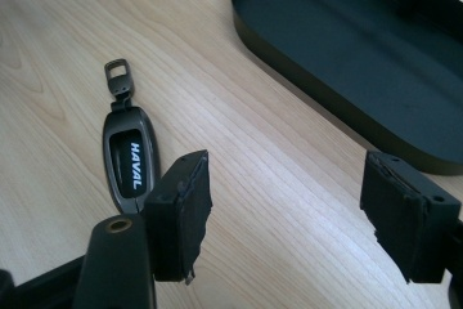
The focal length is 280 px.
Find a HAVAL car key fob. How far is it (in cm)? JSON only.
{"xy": [130, 151], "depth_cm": 21.2}
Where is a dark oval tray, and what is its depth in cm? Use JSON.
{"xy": [414, 67], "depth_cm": 26.3}
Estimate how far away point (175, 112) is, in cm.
24.5
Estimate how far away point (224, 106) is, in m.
0.247
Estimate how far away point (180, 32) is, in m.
0.278
